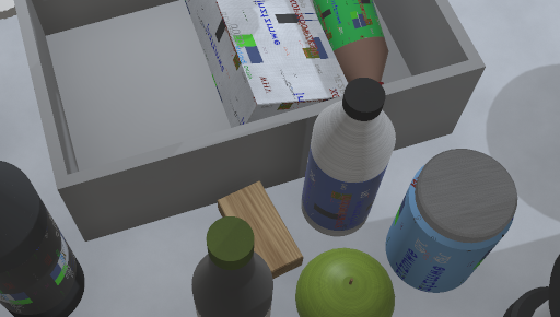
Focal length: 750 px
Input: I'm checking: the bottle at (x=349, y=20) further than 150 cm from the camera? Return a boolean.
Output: false
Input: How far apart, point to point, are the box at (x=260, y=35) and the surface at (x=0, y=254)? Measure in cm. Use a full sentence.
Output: distance from the box at (x=260, y=35) to the surface at (x=0, y=254) is roughly 33.1 cm
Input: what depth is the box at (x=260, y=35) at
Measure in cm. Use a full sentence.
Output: In camera coordinates, the box at (x=260, y=35) has a depth of 71.6 cm.
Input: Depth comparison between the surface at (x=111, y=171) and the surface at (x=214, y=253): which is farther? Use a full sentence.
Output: Between the surface at (x=214, y=253) and the surface at (x=111, y=171), the one that lies farther from the camera is the surface at (x=111, y=171).
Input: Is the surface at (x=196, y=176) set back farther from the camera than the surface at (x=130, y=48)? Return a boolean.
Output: false
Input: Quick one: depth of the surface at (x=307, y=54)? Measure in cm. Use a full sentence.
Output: In camera coordinates, the surface at (x=307, y=54) has a depth of 72.5 cm.
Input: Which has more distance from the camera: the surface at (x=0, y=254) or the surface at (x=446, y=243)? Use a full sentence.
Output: Of the surface at (x=446, y=243) and the surface at (x=0, y=254), the more remote from the camera is the surface at (x=446, y=243).
